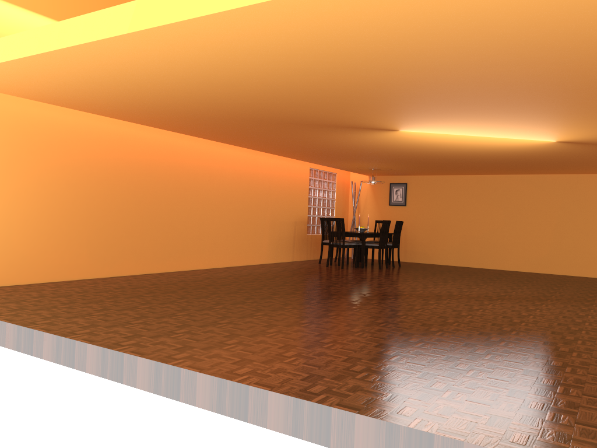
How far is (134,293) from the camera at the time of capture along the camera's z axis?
482 centimetres

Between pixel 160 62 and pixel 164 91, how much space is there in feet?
2.69

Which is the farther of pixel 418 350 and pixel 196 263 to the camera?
pixel 196 263

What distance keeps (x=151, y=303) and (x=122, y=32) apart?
7.47 feet

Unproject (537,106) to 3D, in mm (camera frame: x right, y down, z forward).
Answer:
(1869, -917, 4038)

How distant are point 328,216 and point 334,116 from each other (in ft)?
18.2

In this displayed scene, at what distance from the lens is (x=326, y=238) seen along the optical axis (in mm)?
9093

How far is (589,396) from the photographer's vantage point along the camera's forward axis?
2.36 metres

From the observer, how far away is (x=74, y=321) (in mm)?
3480

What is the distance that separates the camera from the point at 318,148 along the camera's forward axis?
22.8ft

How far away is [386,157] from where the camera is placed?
7.55 m

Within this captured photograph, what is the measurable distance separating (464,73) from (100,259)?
434 cm

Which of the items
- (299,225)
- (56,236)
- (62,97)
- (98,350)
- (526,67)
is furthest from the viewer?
(299,225)

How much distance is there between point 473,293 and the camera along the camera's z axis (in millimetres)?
5886

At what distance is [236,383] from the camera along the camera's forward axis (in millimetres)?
2353

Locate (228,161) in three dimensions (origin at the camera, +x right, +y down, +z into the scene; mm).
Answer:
(-1023, -911, 7588)

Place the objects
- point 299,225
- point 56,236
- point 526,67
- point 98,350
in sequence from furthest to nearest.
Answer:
point 299,225 > point 56,236 > point 526,67 > point 98,350

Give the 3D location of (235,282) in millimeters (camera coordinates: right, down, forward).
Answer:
(-722, 669, 5902)

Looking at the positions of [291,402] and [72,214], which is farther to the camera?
[72,214]

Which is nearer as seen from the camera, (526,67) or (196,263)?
(526,67)

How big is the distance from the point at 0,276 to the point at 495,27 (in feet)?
15.3

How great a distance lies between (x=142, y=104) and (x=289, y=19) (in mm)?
2511

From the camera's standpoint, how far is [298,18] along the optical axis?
248 centimetres
